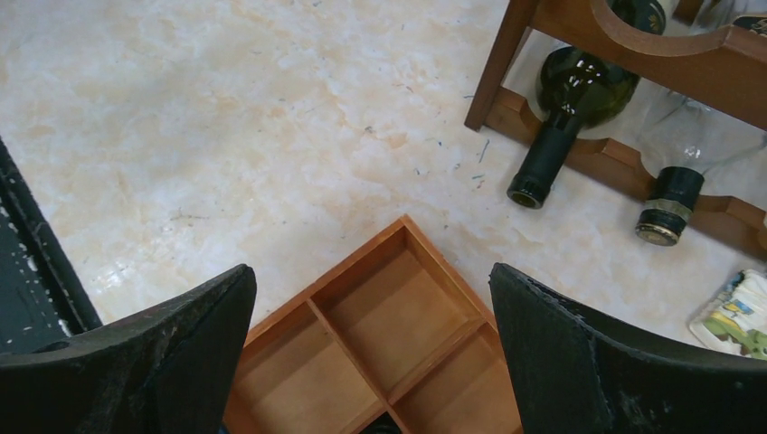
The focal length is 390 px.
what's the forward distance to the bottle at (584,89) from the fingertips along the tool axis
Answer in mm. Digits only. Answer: 184
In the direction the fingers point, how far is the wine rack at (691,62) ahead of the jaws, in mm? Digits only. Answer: 115
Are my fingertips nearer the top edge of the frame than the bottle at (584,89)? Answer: no
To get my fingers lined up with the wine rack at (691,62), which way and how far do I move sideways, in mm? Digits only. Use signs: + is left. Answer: -168
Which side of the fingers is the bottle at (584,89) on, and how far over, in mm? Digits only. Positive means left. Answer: -157
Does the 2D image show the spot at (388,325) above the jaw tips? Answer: no
